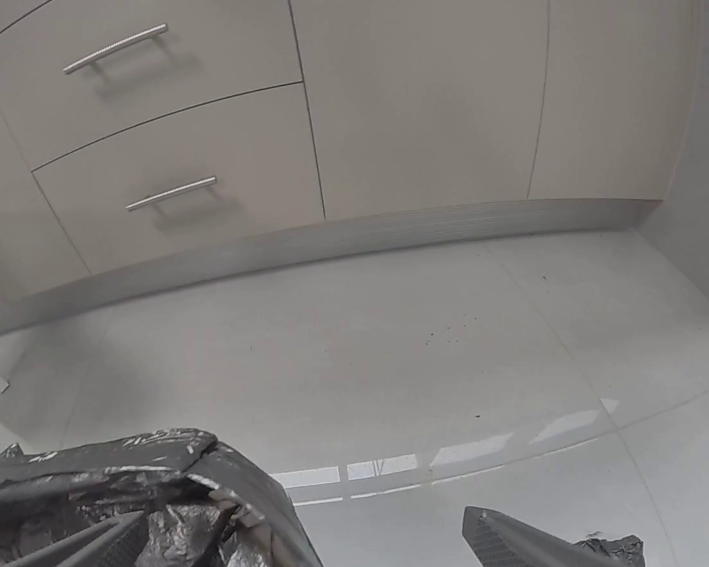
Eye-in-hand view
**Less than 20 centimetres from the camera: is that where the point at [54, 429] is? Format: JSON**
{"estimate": false}

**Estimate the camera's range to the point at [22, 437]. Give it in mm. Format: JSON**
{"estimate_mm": 351}

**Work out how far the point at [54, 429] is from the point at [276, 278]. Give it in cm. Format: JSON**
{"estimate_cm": 49.1}

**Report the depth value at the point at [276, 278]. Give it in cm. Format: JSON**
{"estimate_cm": 64.0}

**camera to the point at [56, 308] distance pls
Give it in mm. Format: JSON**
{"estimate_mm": 588}

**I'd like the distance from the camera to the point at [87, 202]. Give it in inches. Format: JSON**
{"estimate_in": 17.4}

